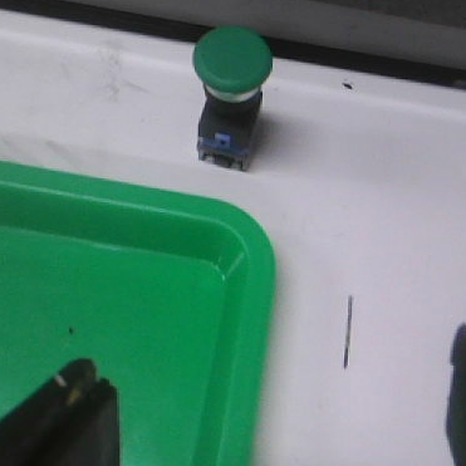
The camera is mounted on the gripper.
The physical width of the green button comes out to 4 cm.
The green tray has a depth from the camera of 31 cm.
